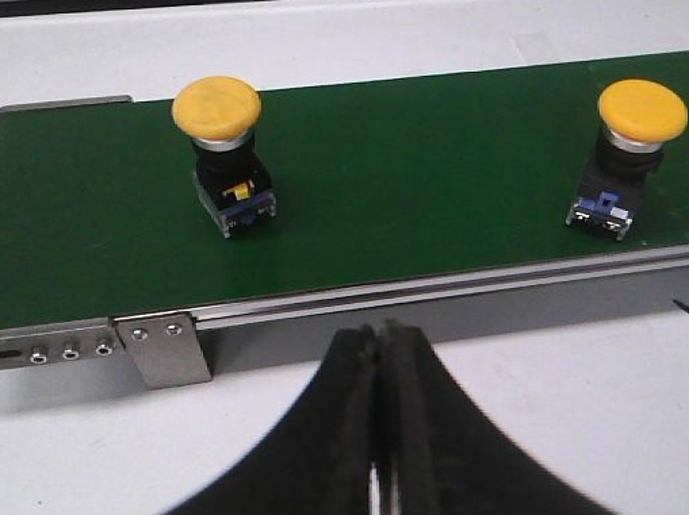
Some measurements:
From the viewpoint of this shot, is point (493, 350) under 0.9 metres away? (yes/no)
Yes.

Which object lies further away from the lens, point (186, 308) or point (195, 65)?
point (195, 65)

i need the depth for point (77, 473)
(in m)
0.344

Let me know the depth of point (279, 488). (in m)
0.070

Judging from the image, how far is point (229, 257) from point (279, 488)? (in m)
0.268

How far is point (22, 303) from where the picture was taken? (in m)
0.319

How far does point (229, 257) lie from the point of view of this shot? (in m)
0.332

